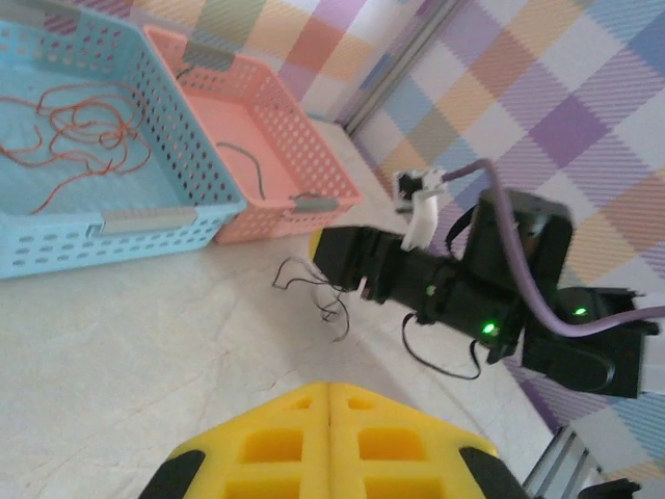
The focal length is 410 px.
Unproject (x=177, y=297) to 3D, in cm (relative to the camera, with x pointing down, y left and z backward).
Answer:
(4.5, 14.3, -39.0)

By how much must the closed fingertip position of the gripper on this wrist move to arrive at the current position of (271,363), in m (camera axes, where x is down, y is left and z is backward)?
(0.077, 0.056, -0.316)

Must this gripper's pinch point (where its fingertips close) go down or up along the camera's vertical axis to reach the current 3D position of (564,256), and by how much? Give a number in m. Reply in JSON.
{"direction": "up", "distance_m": 0.031}

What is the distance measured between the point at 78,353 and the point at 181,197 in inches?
8.21

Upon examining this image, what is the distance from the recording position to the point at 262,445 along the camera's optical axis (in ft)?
0.240

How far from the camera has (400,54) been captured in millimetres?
833

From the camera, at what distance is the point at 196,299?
0.401m

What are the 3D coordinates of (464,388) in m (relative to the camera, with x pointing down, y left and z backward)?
(0.194, -0.196, -0.574)

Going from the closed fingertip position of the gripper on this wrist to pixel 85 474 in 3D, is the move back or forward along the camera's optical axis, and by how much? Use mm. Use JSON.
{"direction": "forward", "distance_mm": 174}

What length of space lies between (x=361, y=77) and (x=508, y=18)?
0.947 ft

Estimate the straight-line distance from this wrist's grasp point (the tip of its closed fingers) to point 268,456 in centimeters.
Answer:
2.2

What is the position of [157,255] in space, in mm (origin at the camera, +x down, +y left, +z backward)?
(4, 167, -402)

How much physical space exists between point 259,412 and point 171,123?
1.484 feet

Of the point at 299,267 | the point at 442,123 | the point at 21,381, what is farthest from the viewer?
the point at 442,123

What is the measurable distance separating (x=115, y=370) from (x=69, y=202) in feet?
0.559

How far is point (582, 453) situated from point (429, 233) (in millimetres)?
547

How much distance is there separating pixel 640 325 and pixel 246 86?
0.598 m

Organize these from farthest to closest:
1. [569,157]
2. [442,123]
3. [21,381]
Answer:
[442,123] > [569,157] > [21,381]

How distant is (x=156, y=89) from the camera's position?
47.2 cm

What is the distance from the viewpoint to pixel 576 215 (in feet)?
2.192

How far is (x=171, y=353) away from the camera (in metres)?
0.353

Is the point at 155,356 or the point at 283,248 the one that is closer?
the point at 155,356

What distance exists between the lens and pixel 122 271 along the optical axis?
372mm

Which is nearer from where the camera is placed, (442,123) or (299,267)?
(299,267)

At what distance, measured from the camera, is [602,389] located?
0.952 feet

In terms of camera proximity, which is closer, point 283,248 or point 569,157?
point 283,248

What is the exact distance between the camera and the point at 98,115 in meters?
0.467
